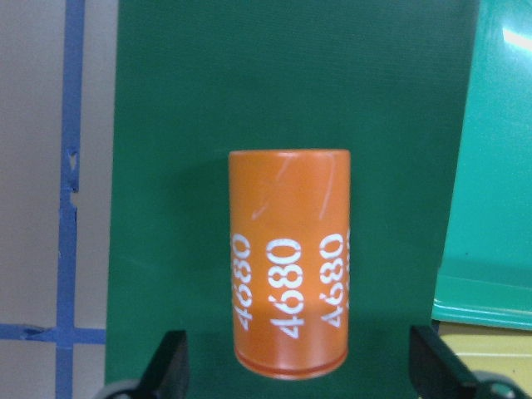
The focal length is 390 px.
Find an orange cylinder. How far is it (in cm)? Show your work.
Pixel: (288, 194)
Endpoints: (289, 150), (289, 378)
Span in pixels = 378 - 150 = 228 px
Real span ≈ 7.8 cm
Distance from the camera = focal length × real span / span in pixels = 390 × 7.8 / 228 = 13.3 cm
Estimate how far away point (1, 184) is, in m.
0.216
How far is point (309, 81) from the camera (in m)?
0.161
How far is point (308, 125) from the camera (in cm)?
16.4
